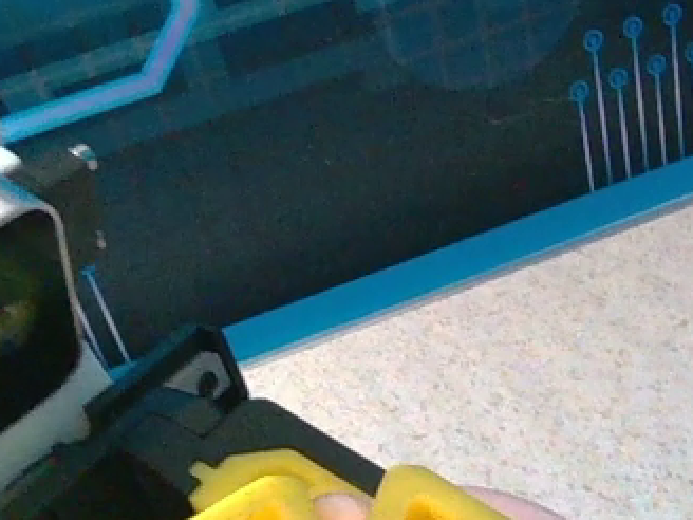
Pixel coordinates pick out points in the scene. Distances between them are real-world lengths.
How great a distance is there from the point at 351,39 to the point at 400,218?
0.161 m

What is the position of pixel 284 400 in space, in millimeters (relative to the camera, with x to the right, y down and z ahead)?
(-44, 97, 582)

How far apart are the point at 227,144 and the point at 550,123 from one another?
276 mm

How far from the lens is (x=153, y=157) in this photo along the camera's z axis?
0.620 m

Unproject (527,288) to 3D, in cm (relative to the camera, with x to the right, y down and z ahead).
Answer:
(13.6, 2.1, 62.8)

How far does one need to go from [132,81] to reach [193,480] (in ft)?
1.610

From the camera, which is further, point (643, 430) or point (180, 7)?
point (180, 7)

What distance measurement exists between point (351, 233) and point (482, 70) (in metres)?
0.171

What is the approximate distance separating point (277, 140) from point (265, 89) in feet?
0.138

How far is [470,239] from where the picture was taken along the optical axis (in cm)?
73.1

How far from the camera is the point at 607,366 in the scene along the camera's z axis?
0.535 metres

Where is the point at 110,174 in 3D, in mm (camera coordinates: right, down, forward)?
(-177, -65, 617)

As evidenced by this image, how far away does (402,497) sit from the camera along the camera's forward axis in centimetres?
8.5

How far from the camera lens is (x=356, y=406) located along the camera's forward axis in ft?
1.840

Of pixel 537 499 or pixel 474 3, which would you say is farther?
pixel 474 3

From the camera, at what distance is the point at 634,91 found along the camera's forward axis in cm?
71.2

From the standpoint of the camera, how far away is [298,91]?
629 millimetres

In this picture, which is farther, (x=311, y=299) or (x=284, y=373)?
(x=311, y=299)

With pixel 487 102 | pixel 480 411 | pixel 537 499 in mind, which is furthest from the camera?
pixel 487 102

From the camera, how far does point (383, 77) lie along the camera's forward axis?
0.643m

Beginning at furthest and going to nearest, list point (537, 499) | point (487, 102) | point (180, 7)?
1. point (487, 102)
2. point (180, 7)
3. point (537, 499)

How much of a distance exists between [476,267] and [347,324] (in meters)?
0.121

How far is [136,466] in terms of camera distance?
0.517 feet
